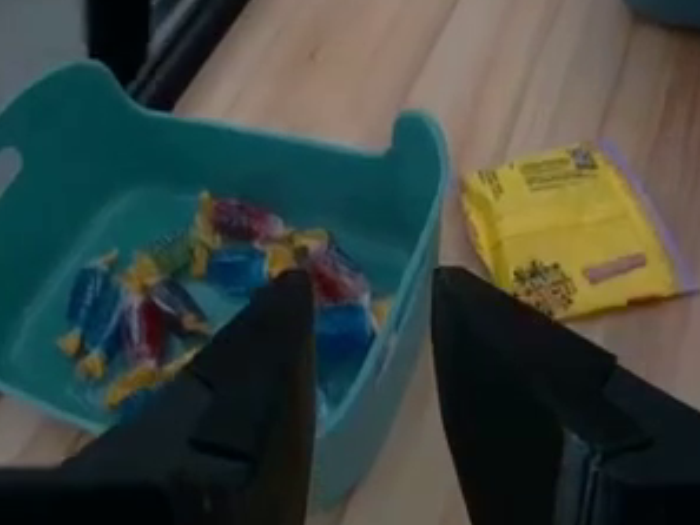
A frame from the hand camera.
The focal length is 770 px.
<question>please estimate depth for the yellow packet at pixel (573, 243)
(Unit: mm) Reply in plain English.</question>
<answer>The image puts the yellow packet at pixel (573, 243) at a depth of 300 millimeters.</answer>
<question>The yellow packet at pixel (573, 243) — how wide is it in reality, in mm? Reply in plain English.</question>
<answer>To fit around the yellow packet at pixel (573, 243), the fingers should spread 71 millimeters.</answer>
